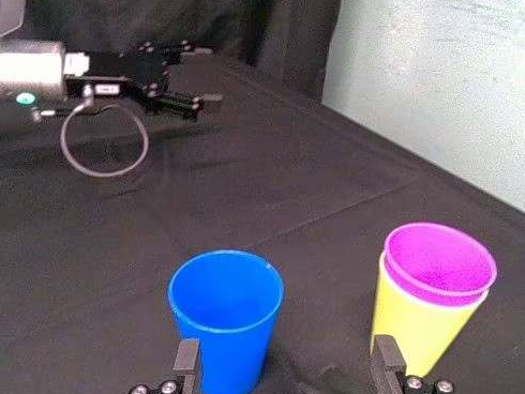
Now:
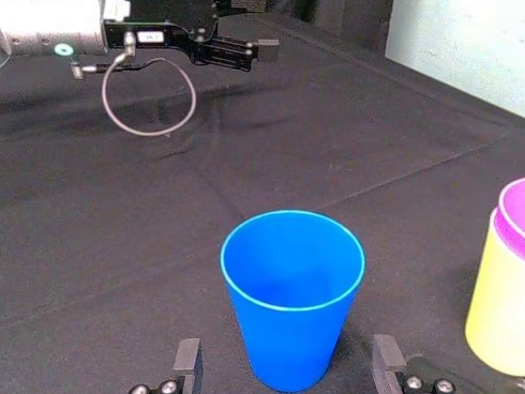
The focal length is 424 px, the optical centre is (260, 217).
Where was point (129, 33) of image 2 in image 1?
[87, 86]
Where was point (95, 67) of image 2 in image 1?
[54, 112]
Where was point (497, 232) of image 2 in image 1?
[385, 268]
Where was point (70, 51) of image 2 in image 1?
[31, 100]
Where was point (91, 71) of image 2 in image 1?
[50, 115]
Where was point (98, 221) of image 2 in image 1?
[55, 255]
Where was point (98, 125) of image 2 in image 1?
[53, 163]
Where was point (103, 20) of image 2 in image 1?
[63, 75]
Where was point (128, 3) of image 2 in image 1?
[87, 58]
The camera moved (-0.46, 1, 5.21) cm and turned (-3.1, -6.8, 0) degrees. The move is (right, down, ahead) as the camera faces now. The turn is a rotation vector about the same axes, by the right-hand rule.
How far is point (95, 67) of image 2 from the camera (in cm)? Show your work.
In image 1: (54, 112)
Lens distortion: small
Corrected for the turn = (54, 112) rotated by (3.1, 6.8, 0) degrees = (111, 93)
Shift in y = 93 - 67 = 26 px
Pixels from centre = 93 - 217 = -124 px
Depth = (focal length * move down - pixels from centre * move ahead) / shift = (424 * 1 - (-124) * 5.21) / 26 = (424 - (-646.04)) / 26 = 1070.04 / 26 = 41.2 cm
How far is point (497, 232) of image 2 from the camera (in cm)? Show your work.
In image 1: (385, 268)
Lens distortion: small
Corrected for the turn = (385, 268) rotated by (3.1, 6.8, 0) degrees = (441, 247)
Shift in x = 441 - 497 = -56 px
Pixels from centre = 441 - 260 = 181 px
Depth = (focal length * move right - pixels from centre * move ahead) / shift = (424 * (-0.46) - 181 * 5.21) / (-56) = (-195.04 - 943.01) / (-56) = -1138.05 / (-56) = 20.3 cm
